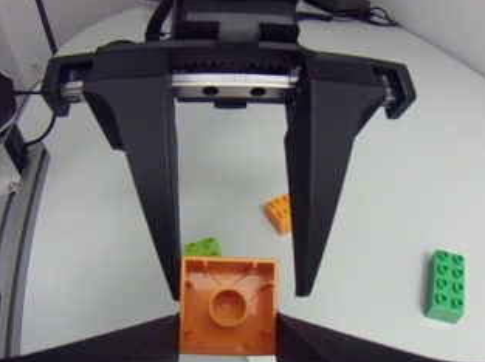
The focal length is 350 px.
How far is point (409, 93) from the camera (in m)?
0.134
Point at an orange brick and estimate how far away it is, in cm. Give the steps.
Pixel: (227, 305)
Endpoints: (226, 355), (229, 259)
Size in pixels = √((229 − 226)² + (355 − 259)²) = 96 px
Physical size ≈ 3.2 cm
Depth = focal length × physical size / size in pixels = 350 × 3.2 / 96 = 11.7 cm
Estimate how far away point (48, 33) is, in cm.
211.2
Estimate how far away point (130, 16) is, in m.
1.098
